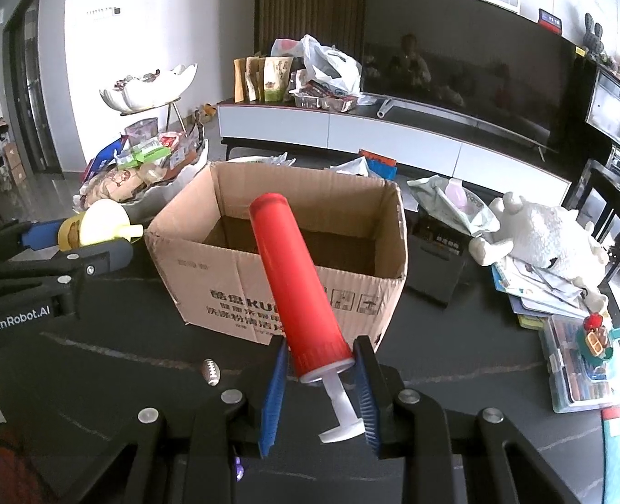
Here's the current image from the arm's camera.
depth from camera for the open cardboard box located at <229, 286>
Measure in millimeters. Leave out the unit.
241
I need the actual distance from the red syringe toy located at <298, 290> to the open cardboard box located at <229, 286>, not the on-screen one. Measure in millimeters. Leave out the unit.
138
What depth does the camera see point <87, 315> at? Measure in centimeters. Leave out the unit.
32.6
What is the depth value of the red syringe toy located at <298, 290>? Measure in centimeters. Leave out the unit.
12.1
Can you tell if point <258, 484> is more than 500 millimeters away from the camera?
No.
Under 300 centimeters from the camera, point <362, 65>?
Yes.
